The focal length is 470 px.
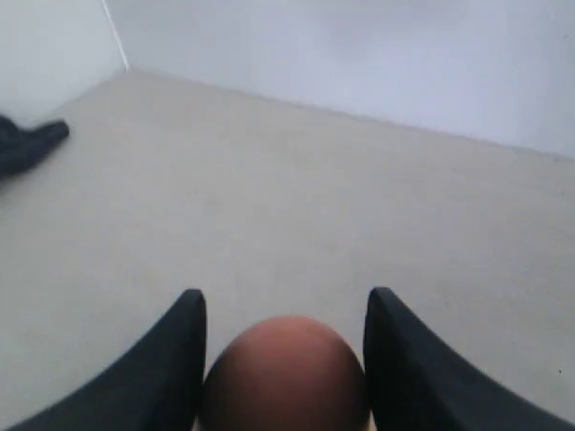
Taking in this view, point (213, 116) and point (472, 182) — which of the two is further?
point (213, 116)

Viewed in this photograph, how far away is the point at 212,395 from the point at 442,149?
455mm

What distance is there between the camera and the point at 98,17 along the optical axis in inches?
27.59

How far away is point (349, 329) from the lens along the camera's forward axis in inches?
13.38

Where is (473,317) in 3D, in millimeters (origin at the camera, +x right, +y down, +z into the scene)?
(129, 71, 330)

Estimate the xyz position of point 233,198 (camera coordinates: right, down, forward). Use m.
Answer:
(-0.055, -0.018, 0.479)

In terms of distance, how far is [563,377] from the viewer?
288mm

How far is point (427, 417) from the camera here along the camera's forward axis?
0.07m

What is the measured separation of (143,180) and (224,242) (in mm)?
160

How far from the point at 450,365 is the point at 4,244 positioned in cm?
51.3

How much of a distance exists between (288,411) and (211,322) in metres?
0.30

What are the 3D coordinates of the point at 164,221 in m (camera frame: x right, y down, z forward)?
(-0.123, 0.006, 0.470)

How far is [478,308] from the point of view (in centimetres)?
33.5

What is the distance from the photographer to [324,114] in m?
0.58

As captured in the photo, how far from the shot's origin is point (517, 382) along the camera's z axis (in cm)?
29.1

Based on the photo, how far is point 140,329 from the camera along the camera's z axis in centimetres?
37.3

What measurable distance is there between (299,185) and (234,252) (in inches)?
4.12

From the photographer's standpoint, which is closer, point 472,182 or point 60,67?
point 472,182

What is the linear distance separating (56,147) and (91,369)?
0.37 metres

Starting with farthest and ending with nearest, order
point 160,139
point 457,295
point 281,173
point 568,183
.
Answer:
point 160,139
point 281,173
point 568,183
point 457,295

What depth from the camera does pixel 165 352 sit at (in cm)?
8.3

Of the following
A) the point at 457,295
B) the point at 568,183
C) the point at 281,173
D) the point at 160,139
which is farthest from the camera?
the point at 160,139

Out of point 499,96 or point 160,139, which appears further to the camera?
point 160,139
